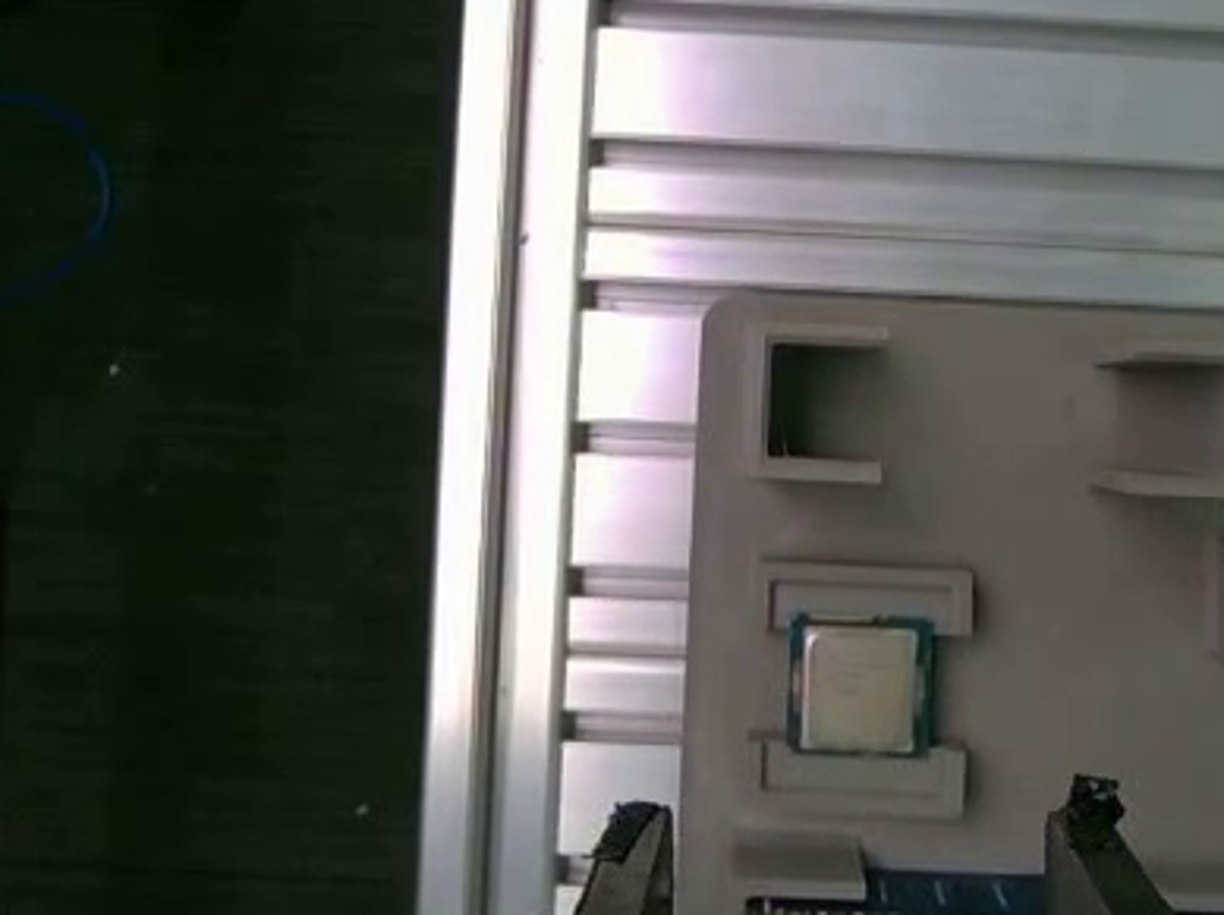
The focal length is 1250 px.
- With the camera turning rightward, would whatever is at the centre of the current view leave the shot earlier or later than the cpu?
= earlier
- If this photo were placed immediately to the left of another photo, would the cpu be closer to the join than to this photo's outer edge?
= yes
